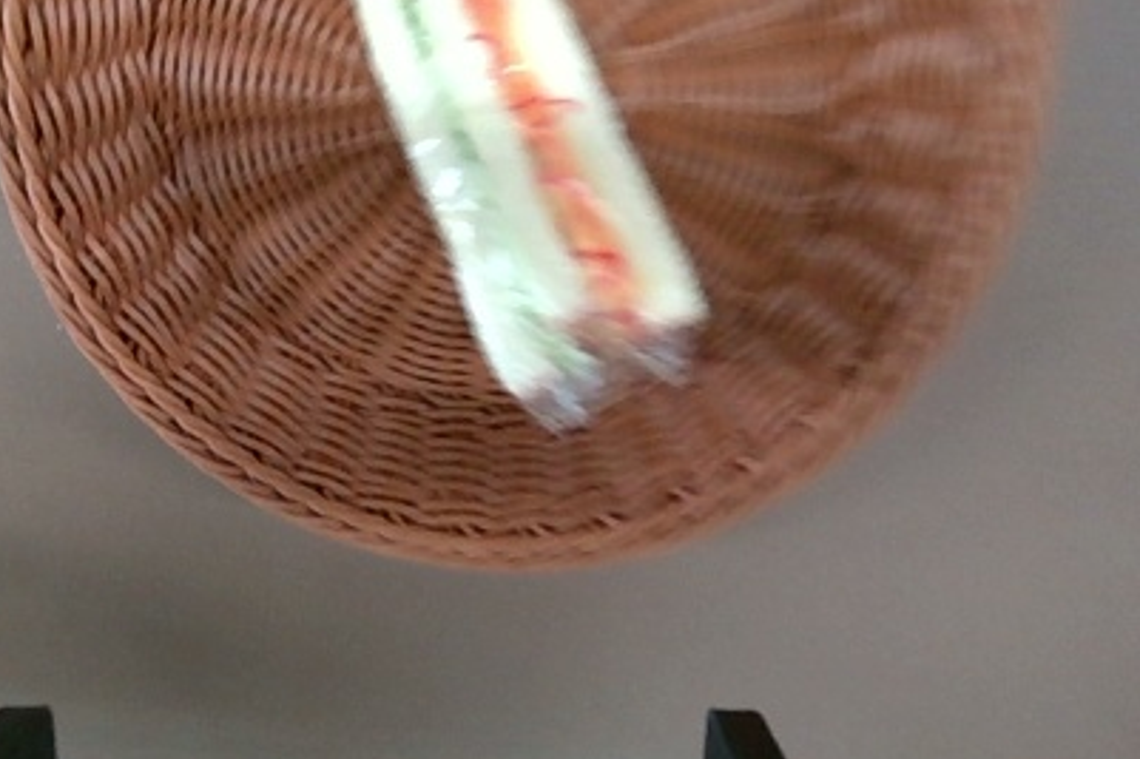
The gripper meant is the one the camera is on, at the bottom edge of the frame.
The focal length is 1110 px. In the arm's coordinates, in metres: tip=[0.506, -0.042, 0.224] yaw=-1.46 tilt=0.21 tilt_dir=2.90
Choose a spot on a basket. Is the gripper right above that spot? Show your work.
Basket: pixel (180, 334)
Spot straight below the gripper: (480, 285)
Gap right in the image ≈ -0.097 m
Gap up in the image ≈ -0.008 m
Image right, in the arm's axes = (cos(yaw), sin(yaw)) = (cos(-1.46), sin(-1.46)) = (0.111, -0.994)
Image up, in the arm's axes = (-sin(yaw), cos(yaw)) = (0.994, 0.111)
Move = gap right × image right + gap up × image up = -0.097 × (0.111, -0.994) + (-0.008) × (0.994, 0.111) = (-0.019, 0.096) m
Goal = tip + move = (0.506, -0.042) + (-0.019, 0.096) = (0.487, 0.054) m
Length of the move = √((-0.019)² + 0.096²) = 0.098 m
Lined up (within 0.02 m)? 0.098 ≥ 0.02, so no
